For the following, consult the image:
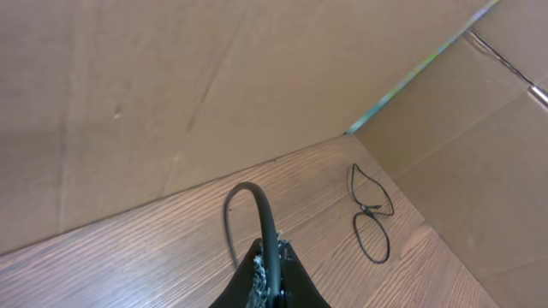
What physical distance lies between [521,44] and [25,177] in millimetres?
960

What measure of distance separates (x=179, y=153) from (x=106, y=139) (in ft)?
0.40

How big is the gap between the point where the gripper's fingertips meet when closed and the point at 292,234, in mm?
512

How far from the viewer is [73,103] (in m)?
0.23

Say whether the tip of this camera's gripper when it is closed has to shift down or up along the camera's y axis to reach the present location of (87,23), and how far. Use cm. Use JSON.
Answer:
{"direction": "up", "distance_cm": 12.3}

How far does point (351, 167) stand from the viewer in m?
0.88

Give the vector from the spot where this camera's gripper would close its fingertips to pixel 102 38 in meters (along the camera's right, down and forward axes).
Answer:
(-0.126, -0.119, 0.107)

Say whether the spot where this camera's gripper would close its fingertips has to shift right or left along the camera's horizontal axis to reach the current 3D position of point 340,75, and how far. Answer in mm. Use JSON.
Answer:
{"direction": "right", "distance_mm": 119}

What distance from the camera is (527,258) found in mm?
755

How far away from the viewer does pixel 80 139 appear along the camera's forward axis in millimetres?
269

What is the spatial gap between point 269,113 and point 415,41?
1.214 feet

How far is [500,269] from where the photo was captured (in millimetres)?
805

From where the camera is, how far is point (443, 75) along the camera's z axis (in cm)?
78.7

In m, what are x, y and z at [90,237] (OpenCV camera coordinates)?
(-0.265, 0.119, 0.396)

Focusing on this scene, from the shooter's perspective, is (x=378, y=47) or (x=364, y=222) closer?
(x=378, y=47)

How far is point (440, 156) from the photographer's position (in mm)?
841

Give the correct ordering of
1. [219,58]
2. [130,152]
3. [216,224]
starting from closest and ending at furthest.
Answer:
1. [219,58]
2. [130,152]
3. [216,224]

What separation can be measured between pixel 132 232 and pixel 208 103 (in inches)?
9.58

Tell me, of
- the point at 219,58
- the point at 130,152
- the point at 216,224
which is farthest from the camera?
the point at 216,224

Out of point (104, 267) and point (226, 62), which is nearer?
point (226, 62)

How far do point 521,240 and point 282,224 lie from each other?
68.4cm

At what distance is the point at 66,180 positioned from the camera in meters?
0.30

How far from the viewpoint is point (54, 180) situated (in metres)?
0.29

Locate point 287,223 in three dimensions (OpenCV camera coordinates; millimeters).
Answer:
(27, 150, 600)

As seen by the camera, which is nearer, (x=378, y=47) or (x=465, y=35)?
(x=378, y=47)

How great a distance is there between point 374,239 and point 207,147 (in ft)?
1.68

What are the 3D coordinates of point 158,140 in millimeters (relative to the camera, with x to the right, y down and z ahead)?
(-146, -17, 349)
